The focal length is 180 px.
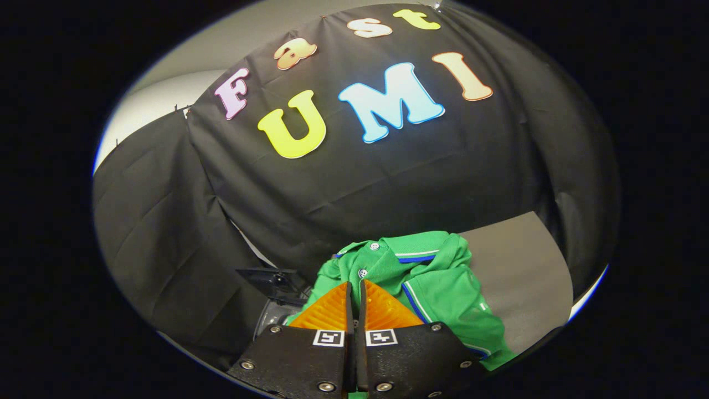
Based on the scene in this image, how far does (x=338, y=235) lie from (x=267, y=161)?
1.873ft

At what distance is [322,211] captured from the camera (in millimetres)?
880

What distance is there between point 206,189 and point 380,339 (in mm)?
1186

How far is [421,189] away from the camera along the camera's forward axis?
0.759 meters

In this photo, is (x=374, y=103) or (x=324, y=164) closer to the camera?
(x=374, y=103)

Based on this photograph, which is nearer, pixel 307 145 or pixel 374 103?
pixel 374 103

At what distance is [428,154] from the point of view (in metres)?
0.683

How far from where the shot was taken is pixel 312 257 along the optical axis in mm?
988

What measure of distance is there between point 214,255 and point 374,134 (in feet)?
3.603

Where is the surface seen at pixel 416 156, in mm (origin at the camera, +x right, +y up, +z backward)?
(233, 239, -701)

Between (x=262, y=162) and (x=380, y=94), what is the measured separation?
670 mm

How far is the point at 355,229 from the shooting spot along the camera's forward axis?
0.898 metres

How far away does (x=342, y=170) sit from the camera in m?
0.800

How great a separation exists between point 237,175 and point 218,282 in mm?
713

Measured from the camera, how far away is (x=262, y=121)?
72.8 centimetres

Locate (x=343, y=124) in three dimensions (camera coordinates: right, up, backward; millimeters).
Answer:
(-70, 404, -708)

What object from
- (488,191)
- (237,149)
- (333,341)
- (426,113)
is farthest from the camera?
(237,149)

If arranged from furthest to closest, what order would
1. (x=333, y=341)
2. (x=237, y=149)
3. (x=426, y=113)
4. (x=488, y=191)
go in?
(x=237, y=149), (x=488, y=191), (x=426, y=113), (x=333, y=341)

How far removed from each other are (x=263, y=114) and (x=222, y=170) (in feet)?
1.414

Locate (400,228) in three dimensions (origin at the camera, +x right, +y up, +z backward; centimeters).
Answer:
(19.9, -11.8, -86.2)

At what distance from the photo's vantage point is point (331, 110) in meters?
0.681

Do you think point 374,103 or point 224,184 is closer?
point 374,103

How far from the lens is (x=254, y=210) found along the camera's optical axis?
0.879 meters
